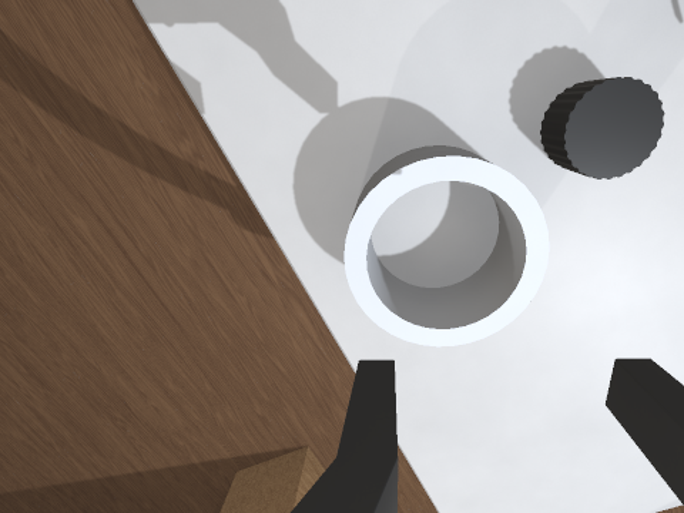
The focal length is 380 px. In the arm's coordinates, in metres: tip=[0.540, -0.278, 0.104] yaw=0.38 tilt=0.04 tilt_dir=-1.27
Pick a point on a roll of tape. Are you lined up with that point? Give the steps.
Roll of tape: at (476, 292)
Going straight down, the gripper lands at: (437, 226)
Gap right in the image ≈ 0.021 m
Gap up in the image ≈ -0.033 m
Image right, in the arm's axes = (cos(yaw), sin(yaw)) = (cos(0.38), sin(0.38)) = (0.929, 0.371)
Image up, in the arm's axes = (-sin(yaw), cos(yaw)) = (-0.371, 0.929)
Move = gap right · image right + gap up · image up = 0.021 · (0.929, 0.371) + (-0.033) · (-0.371, 0.929) = (0.032, -0.023) m
Goal = tip + move = (0.540, -0.278) + (0.032, -0.023) = (0.572, -0.301) m
Distance to move = √(0.032² + (-0.023)²) = 0.039 m
Lined up (within 0.02 m)? 0.039 ≥ 0.02, so no
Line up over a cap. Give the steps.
Cap: at (603, 127)
Going straight down, the gripper lands at: (437, 226)
Gap right in the image ≈ 0.071 m
Gap up in the image ≈ 0.056 m
Image right, in the arm's axes = (cos(yaw), sin(yaw)) = (cos(0.38), sin(0.38)) = (0.929, 0.371)
Image up, in the arm's axes = (-sin(yaw), cos(yaw)) = (-0.371, 0.929)
Move = gap right · image right + gap up · image up = 0.071 · (0.929, 0.371) + 0.056 · (-0.371, 0.929) = (0.045, 0.078) m
Goal = tip + move = (0.540, -0.278) + (0.045, 0.078) = (0.585, -0.200) m
Distance to move = √(0.045² + 0.078²) = 0.090 m
Lined up to begin with (within 0.02 m)? 0.090 ≥ 0.02, so no
